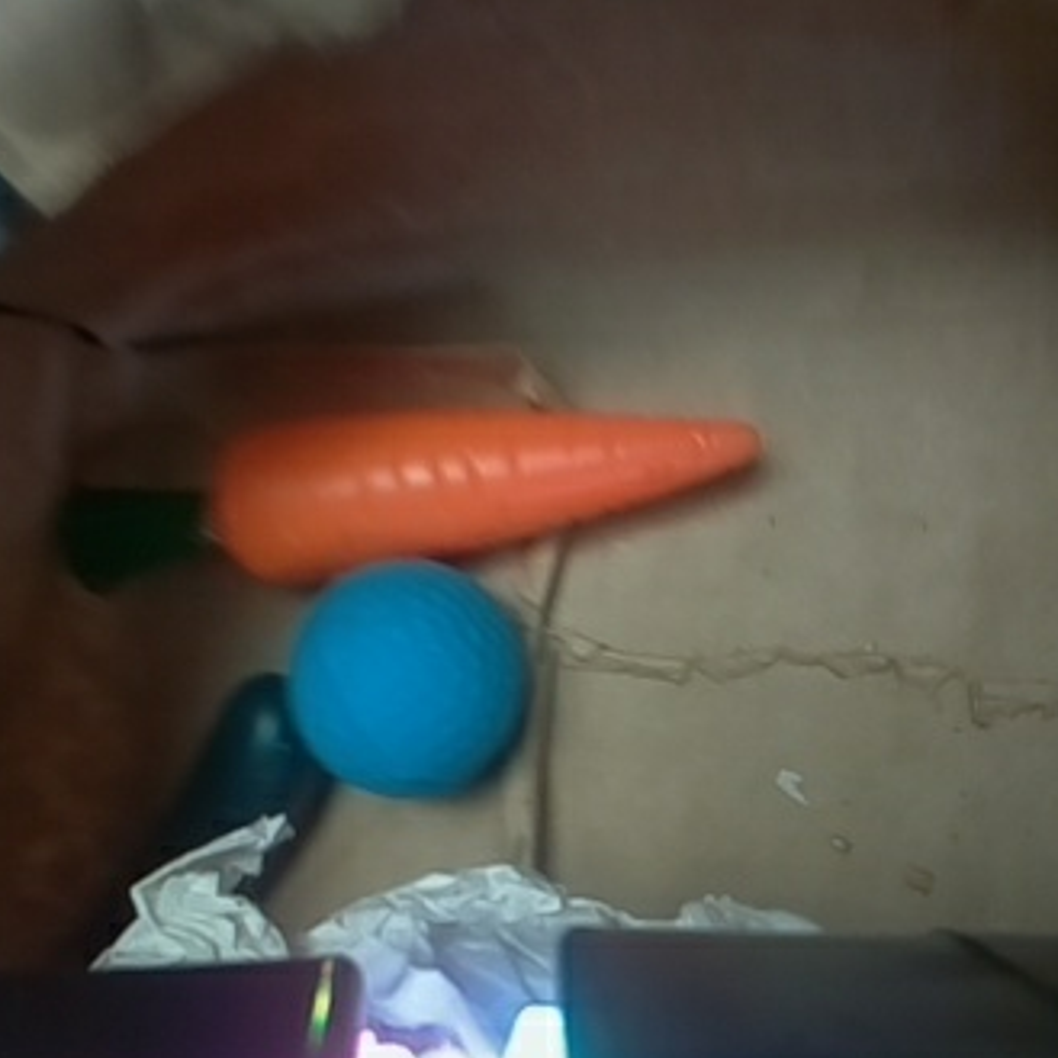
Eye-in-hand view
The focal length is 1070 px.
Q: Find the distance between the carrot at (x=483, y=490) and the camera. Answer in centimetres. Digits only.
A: 17.6
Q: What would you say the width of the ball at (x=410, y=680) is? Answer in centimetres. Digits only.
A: 4.0
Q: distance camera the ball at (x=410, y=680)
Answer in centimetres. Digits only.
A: 16.5
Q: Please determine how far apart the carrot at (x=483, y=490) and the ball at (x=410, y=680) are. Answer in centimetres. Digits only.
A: 3.5
